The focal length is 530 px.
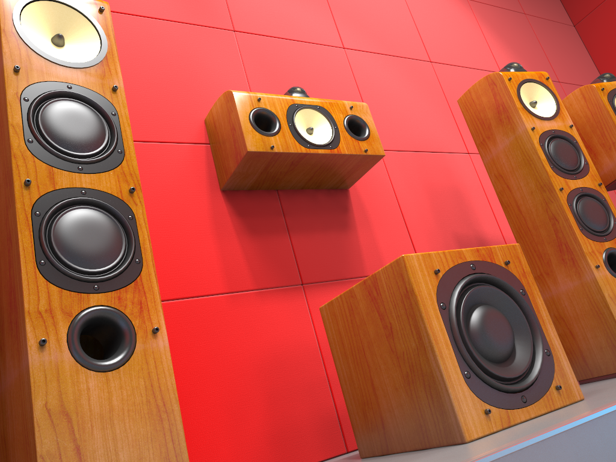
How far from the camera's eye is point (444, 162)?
2232mm

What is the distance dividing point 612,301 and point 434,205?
2.49 feet

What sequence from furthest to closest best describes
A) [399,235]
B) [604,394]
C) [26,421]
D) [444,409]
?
[399,235], [604,394], [444,409], [26,421]

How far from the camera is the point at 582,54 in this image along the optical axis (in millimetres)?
3328

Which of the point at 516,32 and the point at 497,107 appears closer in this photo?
the point at 497,107

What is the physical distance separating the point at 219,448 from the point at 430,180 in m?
1.31

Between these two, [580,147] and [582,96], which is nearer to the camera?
[580,147]

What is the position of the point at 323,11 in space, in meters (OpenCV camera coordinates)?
(0.07, -0.94, 2.29)

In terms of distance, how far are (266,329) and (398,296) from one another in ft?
1.87

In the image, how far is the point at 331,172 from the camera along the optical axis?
1748 millimetres

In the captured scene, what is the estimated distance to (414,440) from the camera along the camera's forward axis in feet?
3.45

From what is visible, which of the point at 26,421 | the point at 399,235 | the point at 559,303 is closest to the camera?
the point at 26,421

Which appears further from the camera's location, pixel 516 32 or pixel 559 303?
pixel 516 32

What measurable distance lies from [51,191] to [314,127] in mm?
964

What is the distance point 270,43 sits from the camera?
80.4 inches

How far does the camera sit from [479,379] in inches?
39.7

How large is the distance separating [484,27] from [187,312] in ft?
7.66

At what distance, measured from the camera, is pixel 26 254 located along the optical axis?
773 millimetres

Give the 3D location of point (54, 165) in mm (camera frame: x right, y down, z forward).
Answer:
(-408, -105, 858)

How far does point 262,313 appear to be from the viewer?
5.07 ft

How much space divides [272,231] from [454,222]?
809mm

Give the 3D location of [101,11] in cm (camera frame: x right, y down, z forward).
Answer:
(-41, -43, 105)

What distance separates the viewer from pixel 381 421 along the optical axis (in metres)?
1.14
